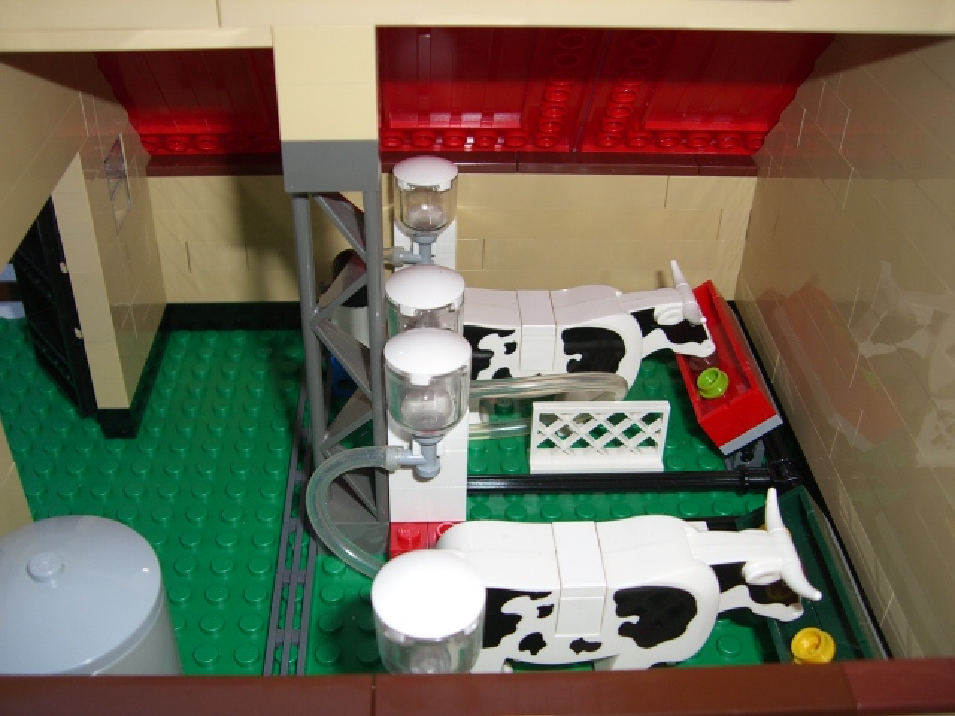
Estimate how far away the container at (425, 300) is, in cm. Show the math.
Edges: (385, 300), (464, 300)
Real span ≈ 1.6 cm
Apparent span = 464 - 385 = 79 px
Focal length ≈ 1050 px
Distance = focal length · real span / apparent span = 1050 · 1.6 / 79 = 21.3 cm
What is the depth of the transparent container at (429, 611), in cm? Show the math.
Edges: (428, 549), (428, 674)
Real span ≈ 1.8 cm
Apparent span = 674 - 549 = 125 px
Distance = focal length · real span / apparent span = 1050 · 1.8 / 125 = 15.1 cm
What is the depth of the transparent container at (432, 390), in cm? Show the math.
Edges: (427, 328), (427, 438)
Real span ≈ 2.1 cm
Apparent span = 438 - 328 = 110 px
Distance = focal length · real span / apparent span = 1050 · 2.1 / 110 = 20.0 cm
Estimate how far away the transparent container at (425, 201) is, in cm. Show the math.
Edges: (424, 155), (424, 237)
Real span ≈ 2.0 cm
Apparent span = 237 - 155 = 82 px
Distance = focal length · real span / apparent span = 1050 · 2.0 / 82 = 25.6 cm
